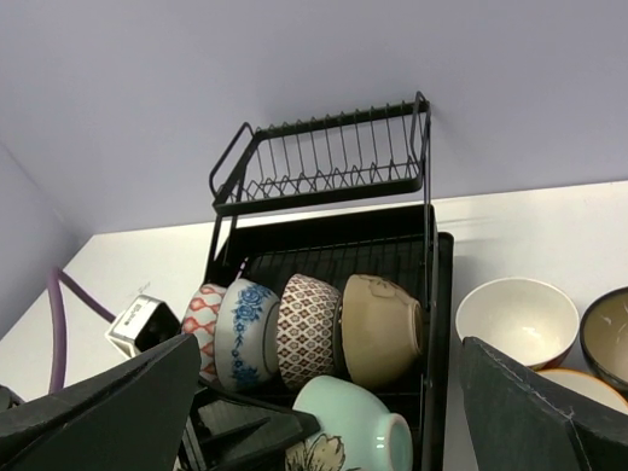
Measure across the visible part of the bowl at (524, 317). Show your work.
True span ≈ 11.3 cm
Edges: (467, 295), (574, 340)
Span in the image = √((574 − 467)² + (340 − 295)²) = 116 px
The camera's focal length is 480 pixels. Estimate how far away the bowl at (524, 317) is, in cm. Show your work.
Depth = focal length × true span / span in the image = 480 × 11.3 / 116 = 46.8 cm
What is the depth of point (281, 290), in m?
0.639
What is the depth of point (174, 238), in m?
0.894
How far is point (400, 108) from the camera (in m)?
0.661
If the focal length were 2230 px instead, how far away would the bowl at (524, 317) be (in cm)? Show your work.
Depth = focal length × true span / span in the image = 2230 × 11.3 / 116 = 217.2 cm
